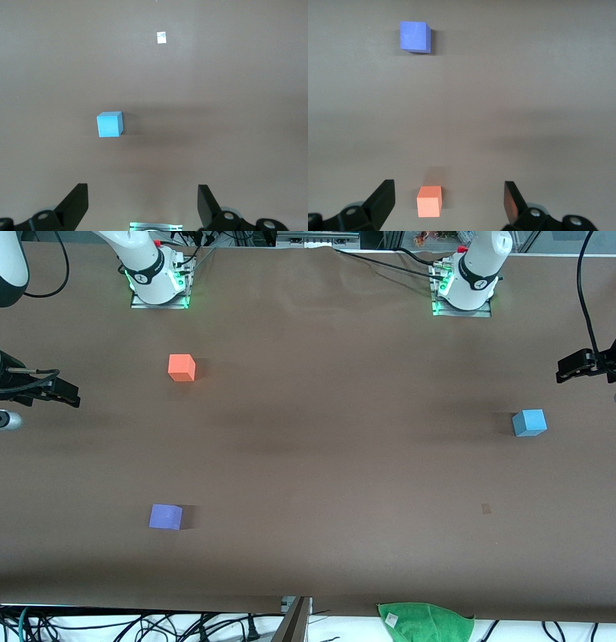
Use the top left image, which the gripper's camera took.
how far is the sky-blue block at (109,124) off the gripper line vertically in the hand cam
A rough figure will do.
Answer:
1 centimeter up
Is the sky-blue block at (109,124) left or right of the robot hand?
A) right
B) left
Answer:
B) left
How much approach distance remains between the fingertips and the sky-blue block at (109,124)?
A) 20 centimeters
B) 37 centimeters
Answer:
B) 37 centimeters
